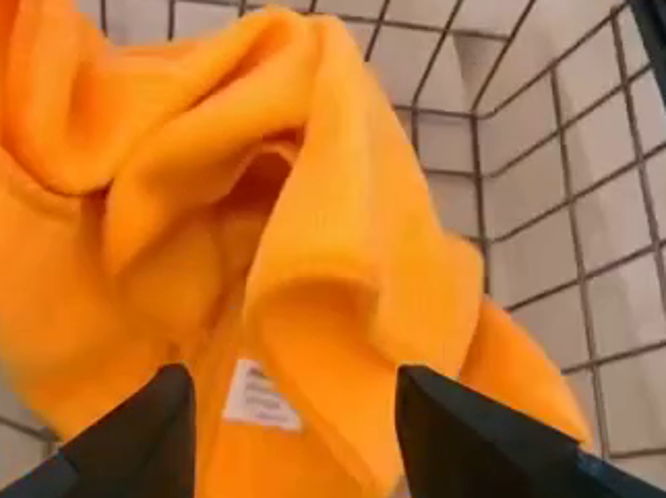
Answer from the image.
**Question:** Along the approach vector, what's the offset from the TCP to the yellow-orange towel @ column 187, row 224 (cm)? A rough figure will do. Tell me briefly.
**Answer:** That'd be 10 centimeters.

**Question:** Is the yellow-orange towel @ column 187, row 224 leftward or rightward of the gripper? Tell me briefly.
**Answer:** Left, I think.

